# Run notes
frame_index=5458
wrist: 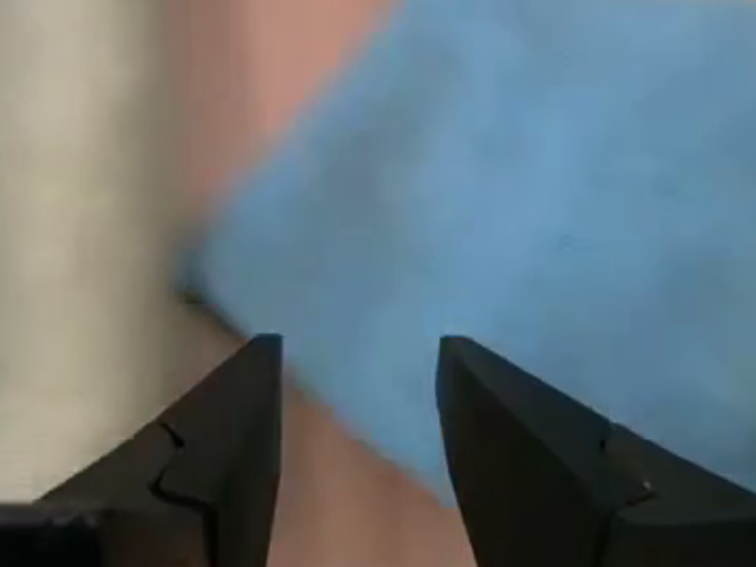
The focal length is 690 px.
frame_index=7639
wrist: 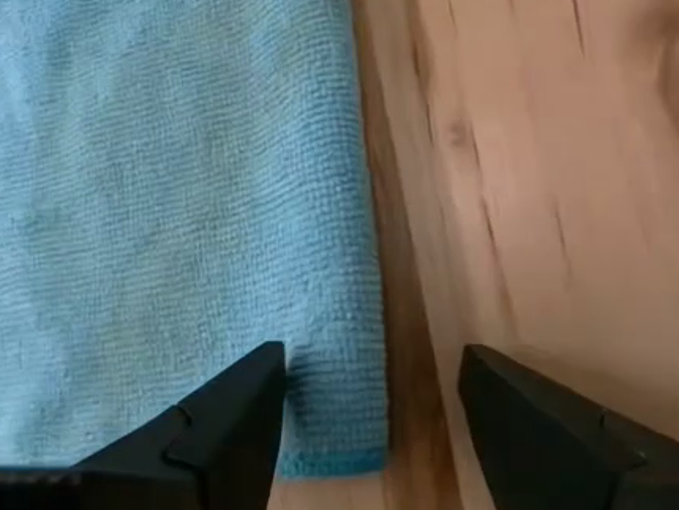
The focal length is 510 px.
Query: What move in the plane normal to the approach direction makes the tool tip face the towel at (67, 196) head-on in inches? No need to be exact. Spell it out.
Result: Left: three inches, then up: one inch
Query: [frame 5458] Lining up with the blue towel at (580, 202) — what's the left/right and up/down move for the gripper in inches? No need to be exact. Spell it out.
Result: Right: two inches, then up: zero inches
